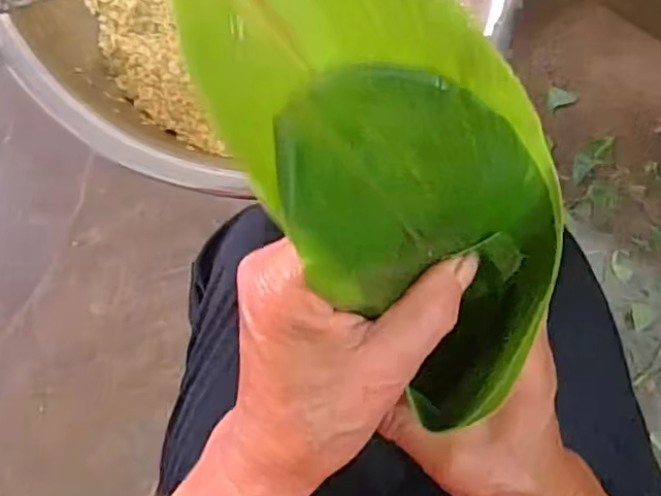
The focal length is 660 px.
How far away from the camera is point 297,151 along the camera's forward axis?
15.0cm

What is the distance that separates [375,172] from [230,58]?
62mm

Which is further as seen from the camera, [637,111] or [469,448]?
[637,111]

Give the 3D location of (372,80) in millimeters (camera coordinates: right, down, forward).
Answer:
(10, -39, 152)

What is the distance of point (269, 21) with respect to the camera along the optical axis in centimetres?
13.2

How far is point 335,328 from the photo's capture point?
0.229 meters

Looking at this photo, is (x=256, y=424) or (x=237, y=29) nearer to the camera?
(x=237, y=29)

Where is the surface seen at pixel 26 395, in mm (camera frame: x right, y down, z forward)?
(-422, 204, 1000)

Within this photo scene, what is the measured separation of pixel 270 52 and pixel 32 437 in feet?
3.302

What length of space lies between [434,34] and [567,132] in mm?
937

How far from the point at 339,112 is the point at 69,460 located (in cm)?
98.9

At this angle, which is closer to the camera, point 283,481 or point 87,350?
point 283,481

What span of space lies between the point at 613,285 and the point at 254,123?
0.972 meters

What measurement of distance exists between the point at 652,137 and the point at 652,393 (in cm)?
40.4

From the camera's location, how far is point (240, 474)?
249mm

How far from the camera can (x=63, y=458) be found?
1.009 meters

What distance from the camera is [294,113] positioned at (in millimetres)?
146

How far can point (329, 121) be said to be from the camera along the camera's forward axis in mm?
152

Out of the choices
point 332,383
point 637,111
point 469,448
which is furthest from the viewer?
point 637,111

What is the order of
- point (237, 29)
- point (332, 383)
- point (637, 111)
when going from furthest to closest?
1. point (637, 111)
2. point (332, 383)
3. point (237, 29)

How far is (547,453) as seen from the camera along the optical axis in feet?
0.937

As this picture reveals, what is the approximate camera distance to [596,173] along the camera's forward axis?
996 mm

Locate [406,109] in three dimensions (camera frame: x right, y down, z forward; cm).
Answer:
(2.0, -3.6, 16.7)
